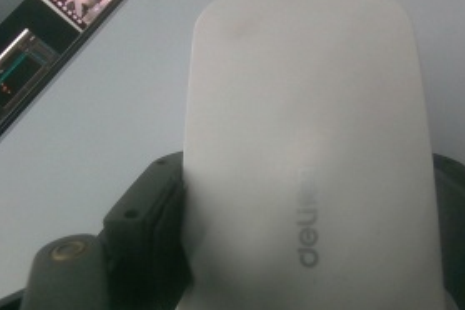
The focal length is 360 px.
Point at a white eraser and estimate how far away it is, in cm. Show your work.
Location: (305, 160)
Edges: (184, 171), (432, 171)
Apparent size = 432 - 184 = 248 px
True size: about 6.0 cm
Distance = focal length * true size / apparent size = 360 * 6.0 / 248 = 8.7 cm
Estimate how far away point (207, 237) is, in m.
0.086
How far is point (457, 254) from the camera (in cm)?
7.9
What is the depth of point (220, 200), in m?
0.087
